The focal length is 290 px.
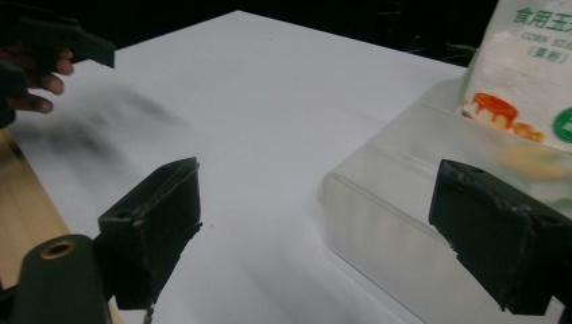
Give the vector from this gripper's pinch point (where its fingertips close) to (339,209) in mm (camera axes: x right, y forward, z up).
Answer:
(22, 56, -21)

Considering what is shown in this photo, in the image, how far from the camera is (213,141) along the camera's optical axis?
0.330 metres

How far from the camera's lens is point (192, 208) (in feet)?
0.286

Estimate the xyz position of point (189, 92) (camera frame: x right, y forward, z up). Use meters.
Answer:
(-0.136, 0.416, 0.098)

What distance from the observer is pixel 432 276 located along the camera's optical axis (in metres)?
0.143

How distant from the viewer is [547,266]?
6.5cm

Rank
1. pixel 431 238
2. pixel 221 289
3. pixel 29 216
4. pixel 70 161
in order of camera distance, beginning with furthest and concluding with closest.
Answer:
pixel 70 161
pixel 29 216
pixel 221 289
pixel 431 238

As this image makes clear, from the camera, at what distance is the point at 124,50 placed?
54.9 cm

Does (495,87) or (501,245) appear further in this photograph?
(495,87)

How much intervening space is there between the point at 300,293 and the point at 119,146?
0.261 metres

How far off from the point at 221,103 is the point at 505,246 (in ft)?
1.182

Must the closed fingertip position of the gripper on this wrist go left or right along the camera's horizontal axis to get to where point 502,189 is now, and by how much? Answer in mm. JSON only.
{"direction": "right", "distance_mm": 48}

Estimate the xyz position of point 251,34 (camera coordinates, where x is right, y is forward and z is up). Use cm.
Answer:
(-6.7, 57.6, 25.1)

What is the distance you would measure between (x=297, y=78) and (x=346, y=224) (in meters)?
0.299

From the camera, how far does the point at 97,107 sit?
400mm

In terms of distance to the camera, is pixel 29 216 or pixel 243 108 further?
pixel 243 108

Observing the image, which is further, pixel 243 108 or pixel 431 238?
pixel 243 108

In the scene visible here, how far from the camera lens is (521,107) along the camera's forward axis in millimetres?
224

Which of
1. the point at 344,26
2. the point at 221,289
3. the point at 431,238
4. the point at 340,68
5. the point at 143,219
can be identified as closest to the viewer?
the point at 143,219

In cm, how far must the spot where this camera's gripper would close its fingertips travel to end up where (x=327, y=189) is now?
5.4

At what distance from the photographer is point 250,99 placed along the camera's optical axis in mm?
392

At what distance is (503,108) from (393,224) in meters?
0.172

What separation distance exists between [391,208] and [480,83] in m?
0.187

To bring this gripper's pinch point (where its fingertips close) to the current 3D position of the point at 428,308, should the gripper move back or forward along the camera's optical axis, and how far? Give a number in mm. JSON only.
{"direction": "forward", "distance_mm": 51}

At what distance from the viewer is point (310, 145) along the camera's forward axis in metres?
0.315

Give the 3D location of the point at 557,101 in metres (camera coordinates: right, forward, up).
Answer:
(0.192, 0.205, 0.042)
